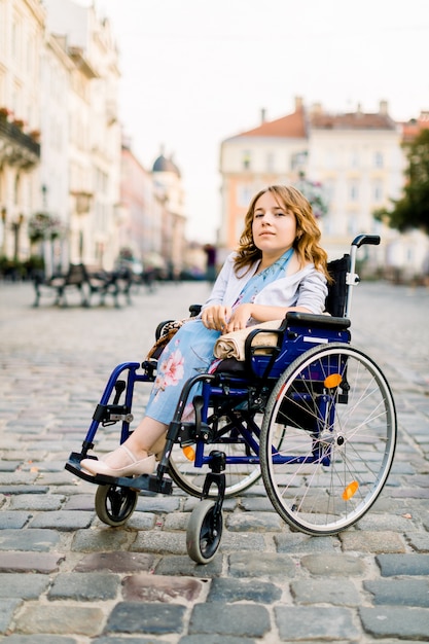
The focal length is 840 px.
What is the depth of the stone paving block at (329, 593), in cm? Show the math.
Endpoints: (290, 590), (359, 592)
Real size ≈ 22.4 cm
Apparent size = √((359 - 290)² + (592 - 590)²) = 69 px
Depth = focal length · real size / apparent size = 840 · 22.4 / 69 = 272.7 cm
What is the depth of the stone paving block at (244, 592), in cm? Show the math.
Endpoints: (210, 589), (281, 591)
Real size ≈ 23.0 cm
Apparent size = √((281 - 210)² + (591 - 589)²) = 71 px
Depth = focal length · real size / apparent size = 840 · 23.0 / 71 = 272.1 cm
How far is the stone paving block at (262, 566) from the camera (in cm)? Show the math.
Endpoints: (228, 564), (295, 564)
Real size ≈ 23.7 cm
Apparent size = 295 - 228 = 67 px
Depth = focal length · real size / apparent size = 840 · 23.7 / 67 = 297.1 cm
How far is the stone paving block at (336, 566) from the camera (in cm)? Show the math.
Endpoints: (301, 564), (364, 564)
Real size ≈ 22.7 cm
Apparent size = 364 - 301 = 63 px
Depth = focal length · real size / apparent size = 840 · 22.7 / 63 = 302.7 cm
